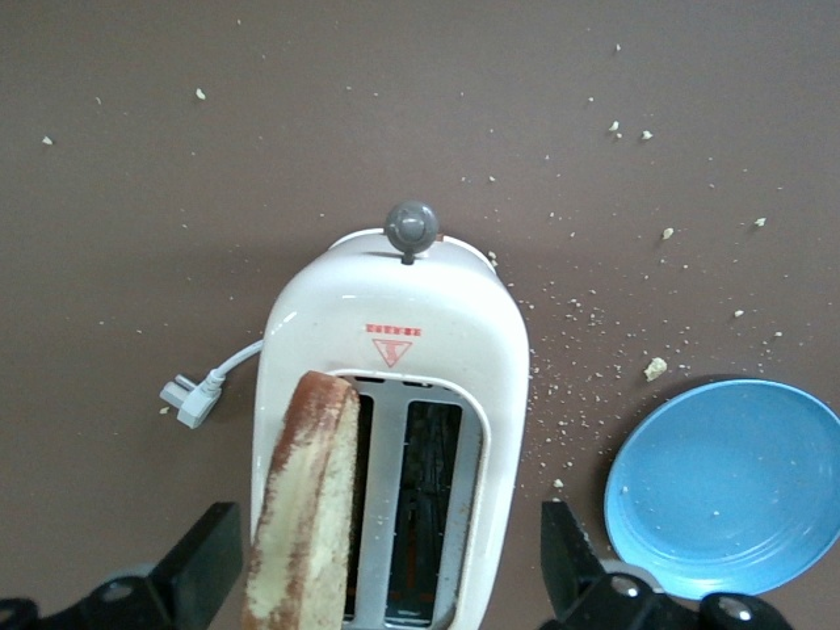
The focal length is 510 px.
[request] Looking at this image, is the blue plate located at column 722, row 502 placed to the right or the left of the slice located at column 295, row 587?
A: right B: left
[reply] A
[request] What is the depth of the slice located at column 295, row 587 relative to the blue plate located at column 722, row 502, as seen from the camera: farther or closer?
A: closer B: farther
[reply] A
